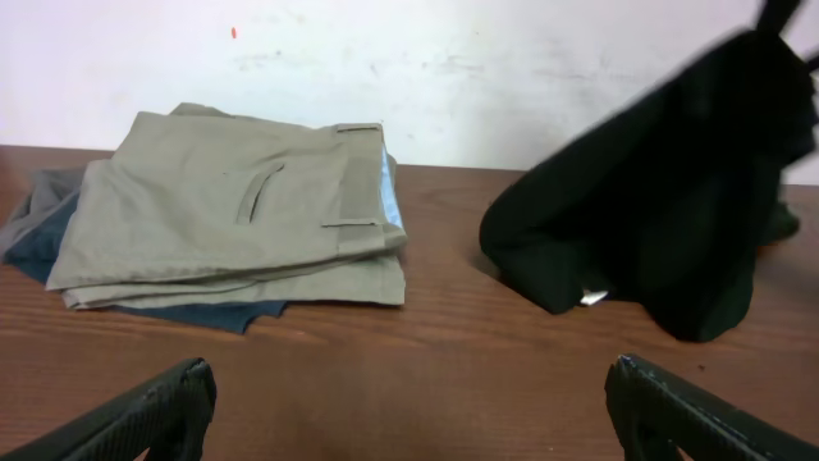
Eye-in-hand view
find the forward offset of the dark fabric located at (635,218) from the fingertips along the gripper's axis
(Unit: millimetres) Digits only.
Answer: 231
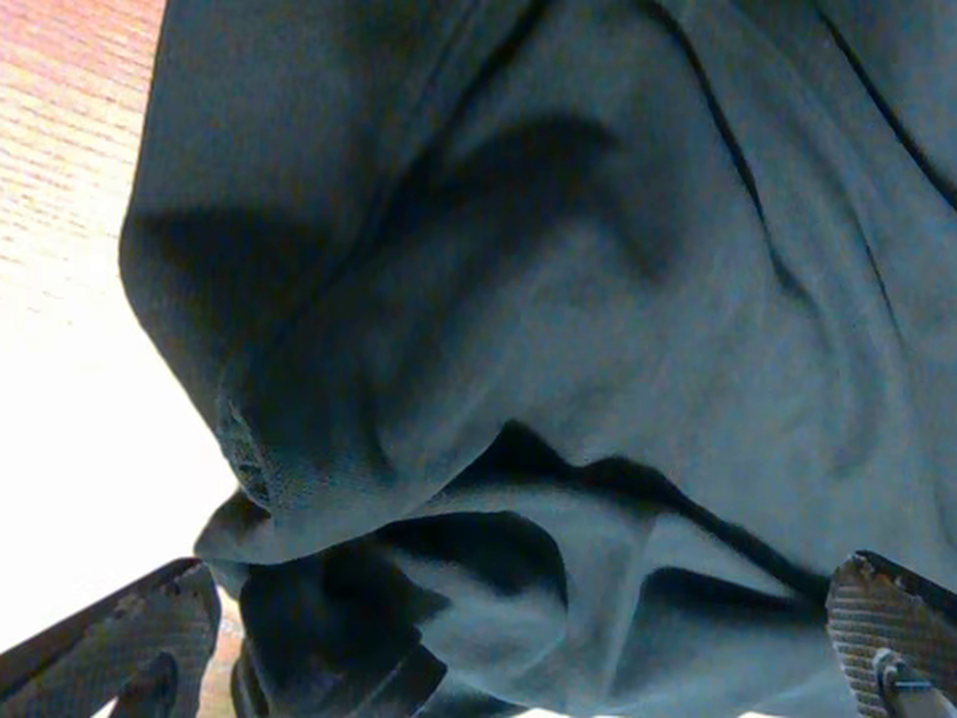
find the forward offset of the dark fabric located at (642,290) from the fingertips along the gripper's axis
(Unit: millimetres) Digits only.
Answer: 105
